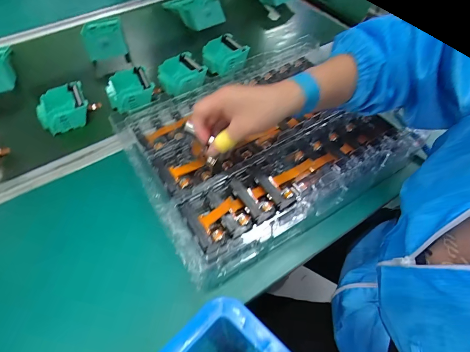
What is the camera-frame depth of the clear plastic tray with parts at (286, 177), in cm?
44.1
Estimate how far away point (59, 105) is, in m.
0.495
